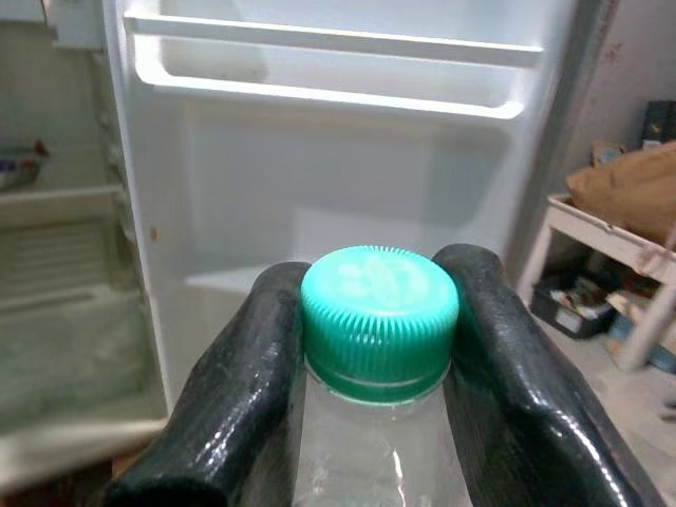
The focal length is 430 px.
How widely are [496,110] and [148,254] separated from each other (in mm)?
367

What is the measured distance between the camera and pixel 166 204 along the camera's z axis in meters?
0.45

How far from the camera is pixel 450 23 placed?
15.05 inches

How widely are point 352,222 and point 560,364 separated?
0.43 meters

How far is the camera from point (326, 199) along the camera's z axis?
1.569 ft

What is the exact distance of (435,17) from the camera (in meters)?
0.38

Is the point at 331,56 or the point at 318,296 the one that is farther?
the point at 331,56

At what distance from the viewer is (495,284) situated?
78 mm

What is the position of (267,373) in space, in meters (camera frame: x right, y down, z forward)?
(-0.010, 0.018, 0.060)

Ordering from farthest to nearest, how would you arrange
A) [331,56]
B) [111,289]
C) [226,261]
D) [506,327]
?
[111,289] > [226,261] > [331,56] > [506,327]

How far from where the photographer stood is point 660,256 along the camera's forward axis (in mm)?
1222

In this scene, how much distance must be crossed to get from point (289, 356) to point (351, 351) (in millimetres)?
11

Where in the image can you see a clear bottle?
(380, 453)

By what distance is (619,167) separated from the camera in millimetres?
1277

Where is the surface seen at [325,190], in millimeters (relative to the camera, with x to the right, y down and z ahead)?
(-12, -65, 474)

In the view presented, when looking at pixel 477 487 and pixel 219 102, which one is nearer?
pixel 477 487

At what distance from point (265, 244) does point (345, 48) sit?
0.790 ft

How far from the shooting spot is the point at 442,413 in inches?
3.35
